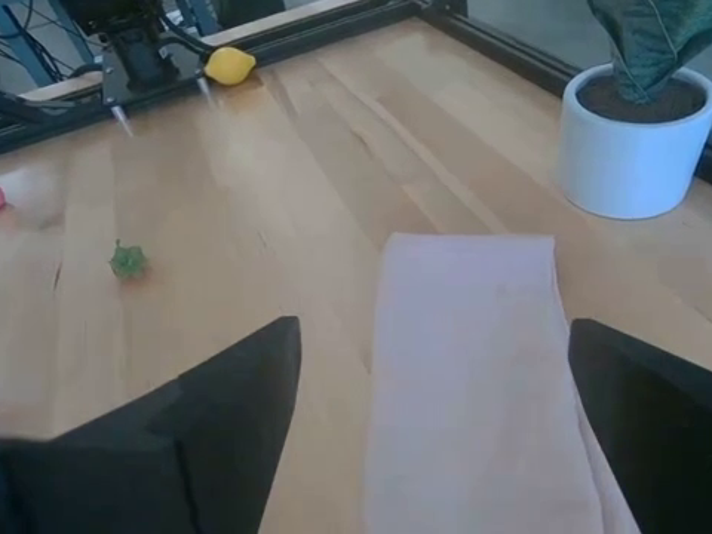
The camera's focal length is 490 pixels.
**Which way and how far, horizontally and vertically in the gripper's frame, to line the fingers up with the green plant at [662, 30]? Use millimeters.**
right 130 mm and up 84 mm

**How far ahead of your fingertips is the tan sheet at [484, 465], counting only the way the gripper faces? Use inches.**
3.5 in

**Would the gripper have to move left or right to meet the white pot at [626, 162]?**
right

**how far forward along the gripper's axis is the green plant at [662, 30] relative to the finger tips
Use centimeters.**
19.2 cm

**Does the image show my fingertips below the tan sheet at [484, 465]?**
no

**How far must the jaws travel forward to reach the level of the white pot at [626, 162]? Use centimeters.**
21.8 cm

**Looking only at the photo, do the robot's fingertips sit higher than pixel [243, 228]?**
no

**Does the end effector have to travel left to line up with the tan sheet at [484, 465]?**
no

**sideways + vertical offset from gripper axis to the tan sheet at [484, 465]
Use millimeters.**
right 29 mm and down 115 mm

